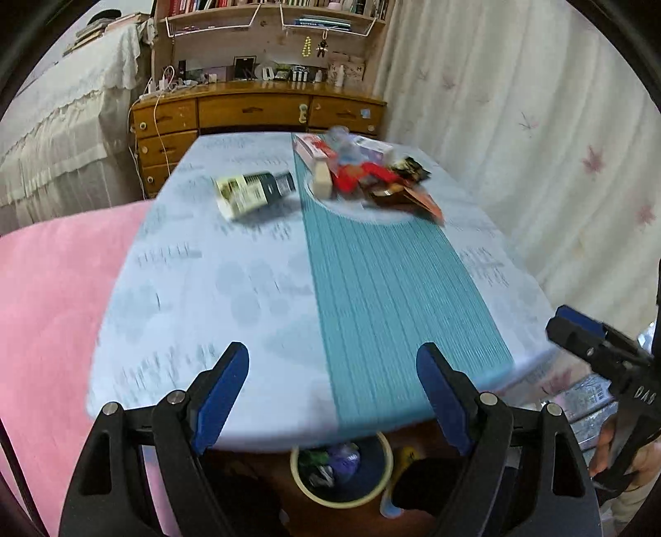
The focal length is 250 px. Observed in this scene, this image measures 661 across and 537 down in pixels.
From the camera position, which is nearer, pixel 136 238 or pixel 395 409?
pixel 395 409

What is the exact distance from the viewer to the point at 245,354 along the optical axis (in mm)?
108

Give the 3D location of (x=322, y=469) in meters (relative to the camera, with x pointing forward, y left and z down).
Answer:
(0.606, 0.023, 0.571)

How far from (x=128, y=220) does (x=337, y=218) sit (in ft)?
1.711

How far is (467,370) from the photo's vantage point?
0.232m

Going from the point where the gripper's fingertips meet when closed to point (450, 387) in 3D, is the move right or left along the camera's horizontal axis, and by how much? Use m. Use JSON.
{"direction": "right", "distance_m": 0.042}

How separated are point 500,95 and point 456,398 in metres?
0.714

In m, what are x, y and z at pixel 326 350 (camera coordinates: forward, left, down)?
(0.228, 0.003, 0.066)

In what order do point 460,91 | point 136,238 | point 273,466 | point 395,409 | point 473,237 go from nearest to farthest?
point 395,409 < point 136,238 < point 473,237 < point 460,91 < point 273,466

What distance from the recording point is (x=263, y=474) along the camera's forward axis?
592 mm

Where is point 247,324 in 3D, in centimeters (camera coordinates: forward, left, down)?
(23.0, 7.8, 4.3)

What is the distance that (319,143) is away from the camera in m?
0.457

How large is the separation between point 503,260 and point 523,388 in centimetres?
27.4

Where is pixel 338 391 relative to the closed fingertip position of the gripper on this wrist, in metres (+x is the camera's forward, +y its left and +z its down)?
(0.073, -0.008, 0.062)

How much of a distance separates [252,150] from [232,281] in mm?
365

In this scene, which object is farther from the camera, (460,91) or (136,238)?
(460,91)

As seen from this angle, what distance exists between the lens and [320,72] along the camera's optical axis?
1.125m

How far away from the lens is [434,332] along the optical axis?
259 mm

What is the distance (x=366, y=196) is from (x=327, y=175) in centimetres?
8.4

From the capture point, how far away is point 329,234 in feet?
1.098

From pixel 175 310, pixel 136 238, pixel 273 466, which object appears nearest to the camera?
pixel 175 310

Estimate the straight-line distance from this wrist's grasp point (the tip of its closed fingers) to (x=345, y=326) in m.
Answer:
0.119

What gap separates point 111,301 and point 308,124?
105.8 cm

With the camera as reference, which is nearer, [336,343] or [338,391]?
[338,391]

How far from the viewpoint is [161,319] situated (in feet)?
0.700

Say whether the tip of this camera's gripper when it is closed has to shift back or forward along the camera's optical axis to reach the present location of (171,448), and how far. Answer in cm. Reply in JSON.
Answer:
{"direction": "back", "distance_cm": 8.4}

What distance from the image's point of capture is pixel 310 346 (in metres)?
0.228
